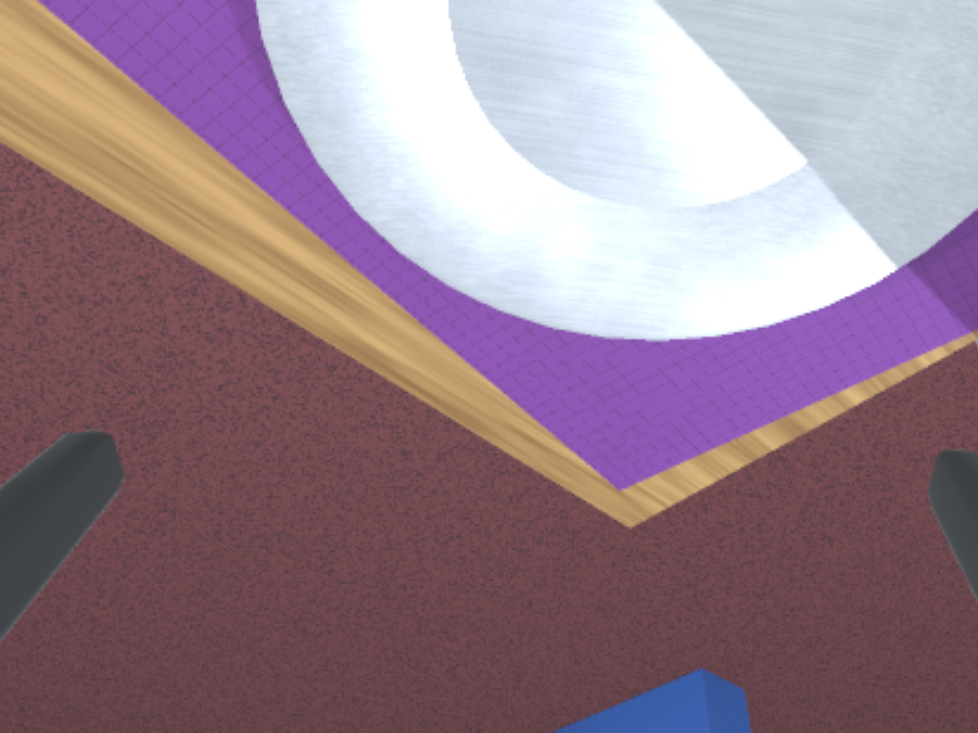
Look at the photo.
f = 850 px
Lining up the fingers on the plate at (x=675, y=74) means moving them 0.032 metres right and 0.001 metres up.
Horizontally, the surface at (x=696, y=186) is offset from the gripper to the right.
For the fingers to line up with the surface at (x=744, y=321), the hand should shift 0.065 metres right.
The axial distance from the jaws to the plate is 0.213 metres.
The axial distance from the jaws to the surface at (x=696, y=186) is 0.225 metres.
